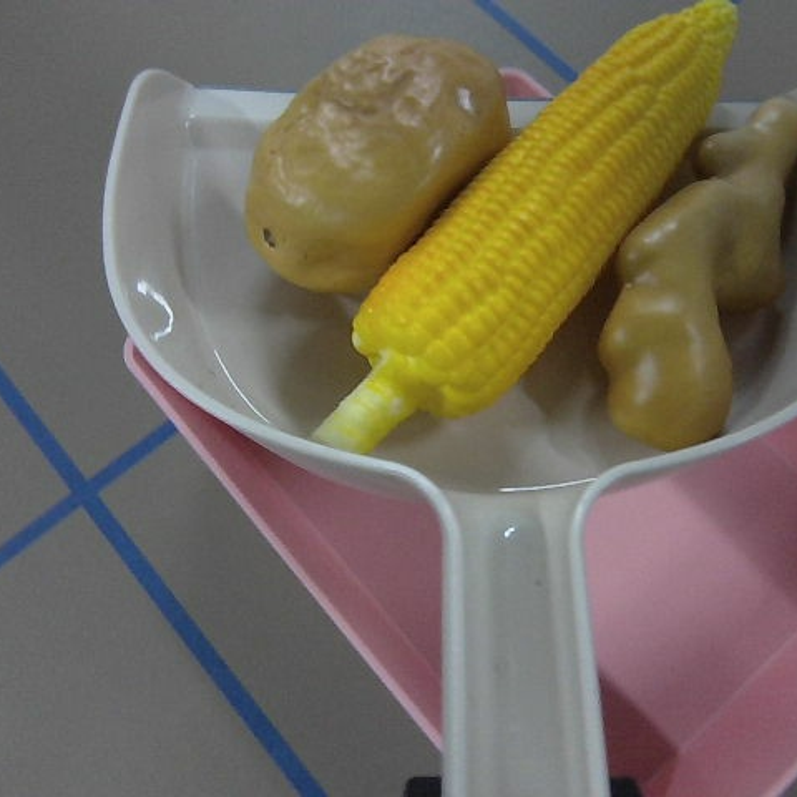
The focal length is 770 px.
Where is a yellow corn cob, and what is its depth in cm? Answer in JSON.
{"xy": [472, 303], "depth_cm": 19.8}
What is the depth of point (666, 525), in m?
0.409
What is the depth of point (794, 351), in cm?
22.4
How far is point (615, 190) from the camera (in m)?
0.219
